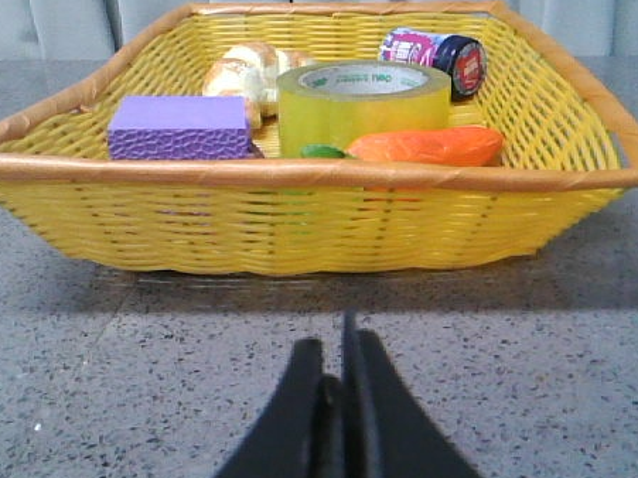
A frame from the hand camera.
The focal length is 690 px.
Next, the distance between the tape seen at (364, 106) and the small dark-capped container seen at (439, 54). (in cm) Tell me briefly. 16.7 centimeters or so.
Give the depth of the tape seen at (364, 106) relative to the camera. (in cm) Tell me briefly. Close to 38.8 centimeters.
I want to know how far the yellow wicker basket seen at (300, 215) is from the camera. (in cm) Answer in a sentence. It's 27.9 centimeters away.
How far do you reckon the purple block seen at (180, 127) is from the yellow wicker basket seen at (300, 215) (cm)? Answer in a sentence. It's about 7.0 centimeters.
